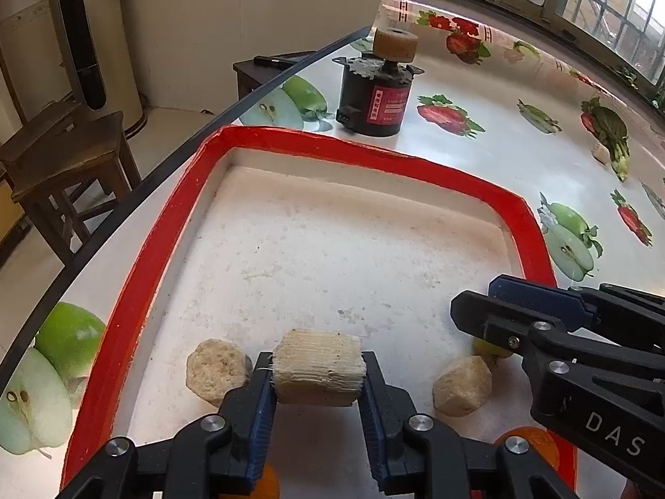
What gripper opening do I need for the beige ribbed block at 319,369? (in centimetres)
3.1cm
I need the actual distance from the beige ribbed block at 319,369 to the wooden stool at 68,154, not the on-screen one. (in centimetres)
100.8cm
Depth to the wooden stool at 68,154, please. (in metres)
0.691m
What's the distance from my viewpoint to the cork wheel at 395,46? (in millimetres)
191mm
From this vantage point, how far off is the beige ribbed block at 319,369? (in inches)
4.1in
